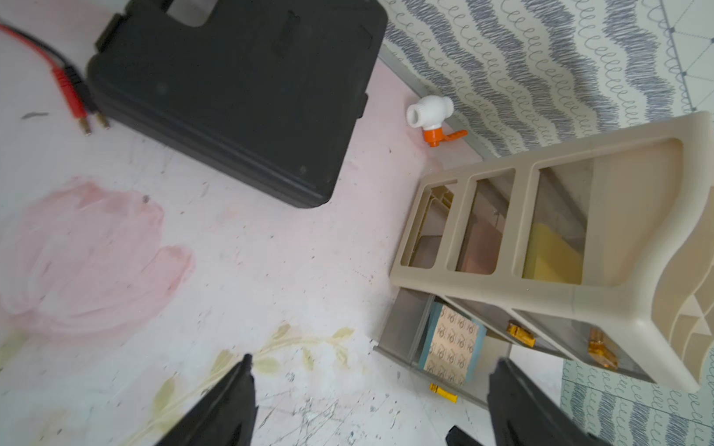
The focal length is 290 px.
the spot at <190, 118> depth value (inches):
8.4
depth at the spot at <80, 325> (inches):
9.0
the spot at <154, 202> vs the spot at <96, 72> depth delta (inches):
2.6
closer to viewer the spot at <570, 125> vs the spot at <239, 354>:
spot at <239, 354>
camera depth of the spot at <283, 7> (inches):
10.0
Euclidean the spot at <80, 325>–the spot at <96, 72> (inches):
6.6
